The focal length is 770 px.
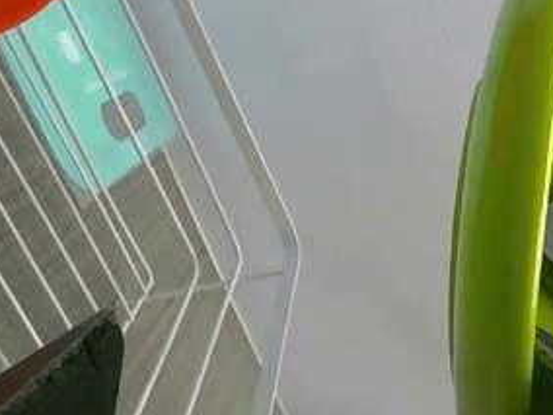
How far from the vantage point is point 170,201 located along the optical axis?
62.4 cm

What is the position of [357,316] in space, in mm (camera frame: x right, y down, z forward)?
(84, 113, 783)

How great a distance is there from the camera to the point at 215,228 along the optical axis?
0.756 meters

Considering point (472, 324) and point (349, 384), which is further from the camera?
point (349, 384)

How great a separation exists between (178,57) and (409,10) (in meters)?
0.219

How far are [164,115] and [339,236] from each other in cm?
21.0

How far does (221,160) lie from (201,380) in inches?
10.56

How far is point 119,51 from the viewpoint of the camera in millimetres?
637

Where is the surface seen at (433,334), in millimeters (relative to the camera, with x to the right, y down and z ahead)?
(162, 131, 777)

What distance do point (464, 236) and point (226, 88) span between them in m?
0.349

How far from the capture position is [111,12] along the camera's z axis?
64.8cm

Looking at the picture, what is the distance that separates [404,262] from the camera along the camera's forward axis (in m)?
0.759

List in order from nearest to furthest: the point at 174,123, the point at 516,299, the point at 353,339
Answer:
the point at 516,299 < the point at 174,123 < the point at 353,339

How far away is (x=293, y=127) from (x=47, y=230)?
340 millimetres

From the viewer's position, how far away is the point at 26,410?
10.2 centimetres

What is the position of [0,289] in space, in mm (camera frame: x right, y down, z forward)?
(-135, 40, 384)

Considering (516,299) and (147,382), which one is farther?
(147,382)

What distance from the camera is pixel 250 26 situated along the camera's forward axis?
715mm

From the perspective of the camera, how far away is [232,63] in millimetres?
728

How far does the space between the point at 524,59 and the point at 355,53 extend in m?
0.610

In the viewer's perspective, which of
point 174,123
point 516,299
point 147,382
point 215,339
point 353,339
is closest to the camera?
point 516,299

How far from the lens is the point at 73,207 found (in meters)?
0.476

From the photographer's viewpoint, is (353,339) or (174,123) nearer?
(174,123)
